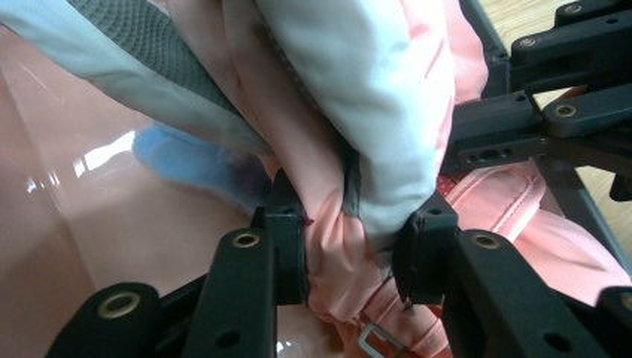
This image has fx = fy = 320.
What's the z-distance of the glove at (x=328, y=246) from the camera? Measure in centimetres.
About 8.2 centimeters
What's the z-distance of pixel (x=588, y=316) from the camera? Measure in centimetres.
About 6.0 centimeters
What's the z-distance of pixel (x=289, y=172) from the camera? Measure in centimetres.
About 8.0 centimeters
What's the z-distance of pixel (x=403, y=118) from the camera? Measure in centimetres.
About 6.3 centimeters
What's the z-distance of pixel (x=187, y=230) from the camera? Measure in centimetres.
About 15.4 centimeters
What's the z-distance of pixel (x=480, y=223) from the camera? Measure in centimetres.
About 9.3 centimeters
